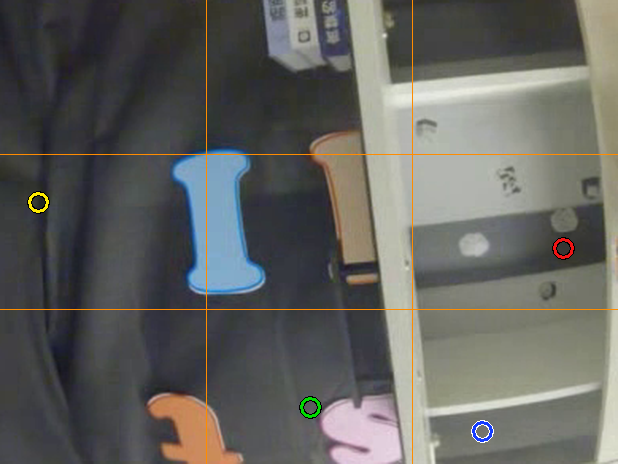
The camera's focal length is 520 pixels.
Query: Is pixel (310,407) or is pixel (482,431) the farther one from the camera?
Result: Pixel (310,407)
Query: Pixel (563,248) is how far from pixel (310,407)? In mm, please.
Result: 588 millimetres
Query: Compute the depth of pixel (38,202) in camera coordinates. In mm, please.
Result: 1011 millimetres
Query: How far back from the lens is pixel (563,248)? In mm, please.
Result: 783 millimetres
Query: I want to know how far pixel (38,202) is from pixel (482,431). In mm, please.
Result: 1000 millimetres
